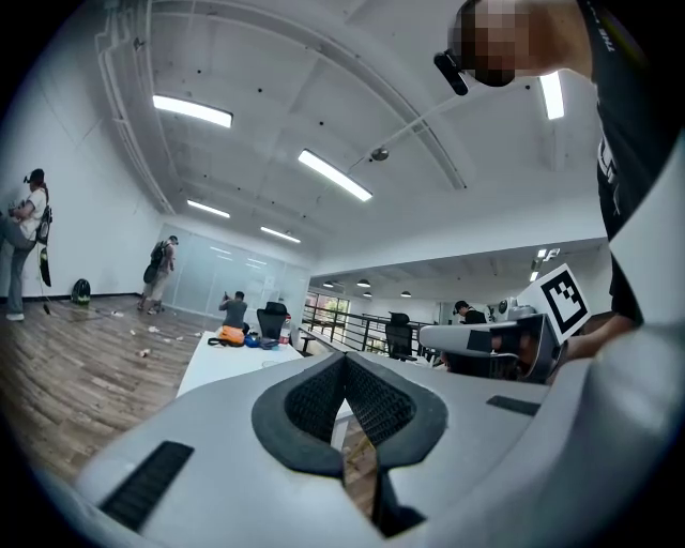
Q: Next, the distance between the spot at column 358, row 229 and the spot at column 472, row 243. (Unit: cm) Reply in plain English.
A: The Euclidean distance from the spot at column 358, row 229 to the spot at column 472, row 243 measures 310cm.
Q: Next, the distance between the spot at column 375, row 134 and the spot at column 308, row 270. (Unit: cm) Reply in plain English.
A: The Euclidean distance from the spot at column 375, row 134 to the spot at column 308, row 270 measures 517cm.
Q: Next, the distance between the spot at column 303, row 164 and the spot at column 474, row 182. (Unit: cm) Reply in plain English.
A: The Euclidean distance from the spot at column 303, row 164 to the spot at column 474, row 182 measures 338cm.
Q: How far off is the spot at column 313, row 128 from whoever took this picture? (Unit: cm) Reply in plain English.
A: From the viewpoint of this photo, the spot at column 313, row 128 is 218cm away.
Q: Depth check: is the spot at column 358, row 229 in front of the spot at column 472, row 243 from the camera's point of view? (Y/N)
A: N
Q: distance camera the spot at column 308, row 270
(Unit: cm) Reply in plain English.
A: The spot at column 308, row 270 appears at a camera distance of 641cm.
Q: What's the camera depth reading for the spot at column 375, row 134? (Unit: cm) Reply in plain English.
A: The distance between the lens and the spot at column 375, row 134 is 209cm.
